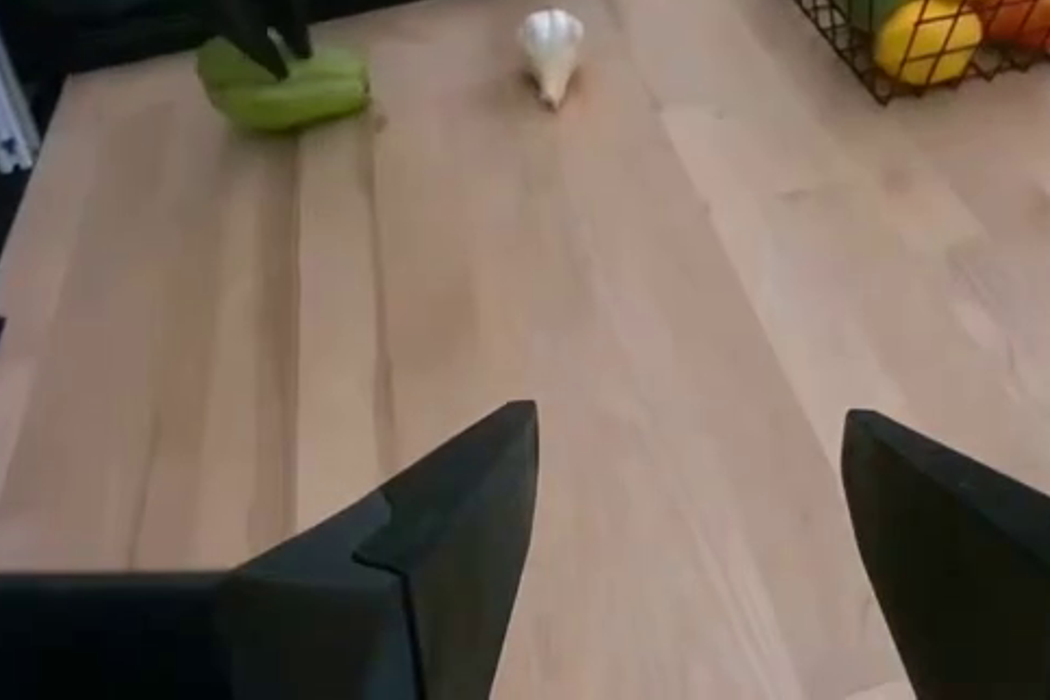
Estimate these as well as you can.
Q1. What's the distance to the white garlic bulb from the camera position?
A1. 467 mm

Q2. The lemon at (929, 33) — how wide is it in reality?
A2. 58 mm

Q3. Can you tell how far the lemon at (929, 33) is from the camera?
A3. 427 mm

